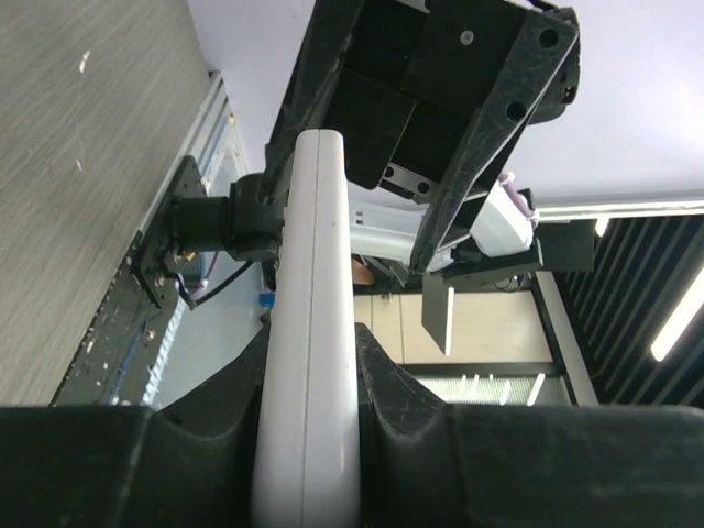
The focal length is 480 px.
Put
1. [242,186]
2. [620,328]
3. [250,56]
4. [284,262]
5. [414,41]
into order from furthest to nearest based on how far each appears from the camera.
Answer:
[620,328]
[250,56]
[242,186]
[414,41]
[284,262]

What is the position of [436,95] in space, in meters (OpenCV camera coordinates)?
(0.038, -0.077, 0.220)

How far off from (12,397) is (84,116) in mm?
228

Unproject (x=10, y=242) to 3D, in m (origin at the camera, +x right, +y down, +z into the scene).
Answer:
(-0.225, -0.014, 0.296)

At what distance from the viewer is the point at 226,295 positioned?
70.7cm

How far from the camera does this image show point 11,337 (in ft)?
0.964

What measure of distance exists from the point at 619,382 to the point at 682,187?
144.22 inches

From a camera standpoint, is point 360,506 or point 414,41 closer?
point 360,506

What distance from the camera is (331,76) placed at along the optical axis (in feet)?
0.634

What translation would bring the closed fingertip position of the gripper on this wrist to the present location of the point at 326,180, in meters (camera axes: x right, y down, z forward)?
(0.006, -0.041, -0.019)

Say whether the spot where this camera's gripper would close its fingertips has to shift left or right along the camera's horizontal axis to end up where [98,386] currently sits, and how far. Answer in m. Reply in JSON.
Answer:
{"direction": "left", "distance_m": 0.200}

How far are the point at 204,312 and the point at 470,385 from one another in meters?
4.352

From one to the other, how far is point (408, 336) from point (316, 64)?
445.5 cm

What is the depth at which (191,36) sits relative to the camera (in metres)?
0.622

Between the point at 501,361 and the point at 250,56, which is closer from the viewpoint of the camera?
the point at 250,56

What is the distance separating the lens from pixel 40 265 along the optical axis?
0.322 meters

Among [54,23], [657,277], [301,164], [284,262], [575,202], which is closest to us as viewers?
[284,262]

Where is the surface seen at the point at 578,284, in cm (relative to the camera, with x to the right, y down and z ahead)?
(212.9, 19.3, 462.1)

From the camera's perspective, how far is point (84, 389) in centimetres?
36.4

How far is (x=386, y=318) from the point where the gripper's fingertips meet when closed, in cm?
443.0

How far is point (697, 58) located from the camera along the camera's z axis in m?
0.707

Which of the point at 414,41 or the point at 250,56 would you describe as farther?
the point at 250,56

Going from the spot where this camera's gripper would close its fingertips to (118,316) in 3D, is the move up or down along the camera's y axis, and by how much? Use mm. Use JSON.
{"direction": "down", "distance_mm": 29}

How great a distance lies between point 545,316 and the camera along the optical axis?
4970 mm

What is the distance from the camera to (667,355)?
131.60 inches

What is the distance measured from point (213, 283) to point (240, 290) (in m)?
0.122

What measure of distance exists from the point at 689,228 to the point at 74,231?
365.6cm
